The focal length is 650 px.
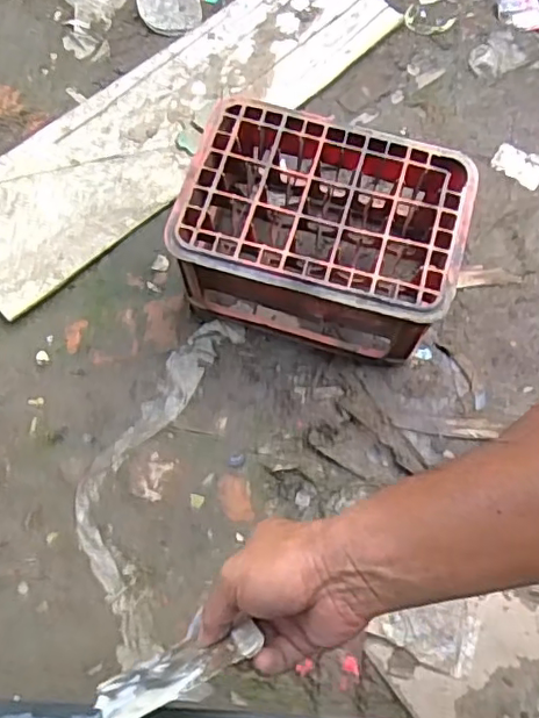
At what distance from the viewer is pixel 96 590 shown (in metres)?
0.996

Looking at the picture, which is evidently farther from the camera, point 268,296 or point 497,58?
point 497,58

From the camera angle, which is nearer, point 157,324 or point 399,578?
point 399,578

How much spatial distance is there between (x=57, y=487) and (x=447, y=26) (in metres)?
1.176

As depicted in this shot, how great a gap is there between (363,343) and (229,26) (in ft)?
2.499

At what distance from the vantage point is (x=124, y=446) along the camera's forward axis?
3.443 ft

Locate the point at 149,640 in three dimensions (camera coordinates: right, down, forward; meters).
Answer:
(-0.167, 0.391, 0.979)

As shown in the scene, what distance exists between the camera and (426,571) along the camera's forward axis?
1.250 feet

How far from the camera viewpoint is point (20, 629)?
3.211ft

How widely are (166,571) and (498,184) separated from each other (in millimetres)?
881

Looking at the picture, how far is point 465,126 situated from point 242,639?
108.8 cm

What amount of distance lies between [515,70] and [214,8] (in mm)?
652

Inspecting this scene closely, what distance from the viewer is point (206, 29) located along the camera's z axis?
131.3cm

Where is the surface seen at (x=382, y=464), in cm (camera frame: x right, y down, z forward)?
(18.1, 16.3, 105.2)

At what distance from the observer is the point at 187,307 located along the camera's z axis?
1.102 meters

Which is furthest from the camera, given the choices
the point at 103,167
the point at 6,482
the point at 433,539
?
the point at 103,167

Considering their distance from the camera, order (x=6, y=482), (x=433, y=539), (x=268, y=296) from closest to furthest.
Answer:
1. (x=433, y=539)
2. (x=268, y=296)
3. (x=6, y=482)

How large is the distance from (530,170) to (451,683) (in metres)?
0.879

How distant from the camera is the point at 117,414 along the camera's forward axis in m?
1.077

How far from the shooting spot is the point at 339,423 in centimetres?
107.1

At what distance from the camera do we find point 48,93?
1.259m

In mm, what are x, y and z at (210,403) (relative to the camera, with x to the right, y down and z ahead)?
(-93, 68, 1074)
